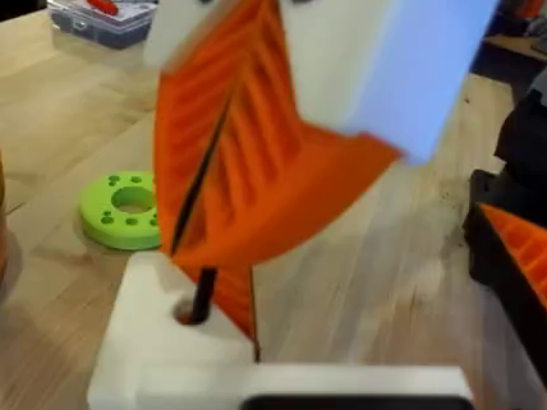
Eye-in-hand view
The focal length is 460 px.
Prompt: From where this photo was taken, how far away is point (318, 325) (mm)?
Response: Seen from the camera, point (318, 325) lies at a depth of 354 mm.

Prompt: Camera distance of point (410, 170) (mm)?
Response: In this image, the depth of point (410, 170) is roughly 568 mm.

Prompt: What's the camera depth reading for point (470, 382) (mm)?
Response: The depth at point (470, 382) is 343 mm.

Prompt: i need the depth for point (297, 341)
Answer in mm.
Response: The distance from the camera to point (297, 341) comes out to 338 mm.

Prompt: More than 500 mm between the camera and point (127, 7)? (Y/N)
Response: Y.

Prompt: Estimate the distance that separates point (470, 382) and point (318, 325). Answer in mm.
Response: The estimated distance from point (318, 325) to point (470, 382) is 114 mm.

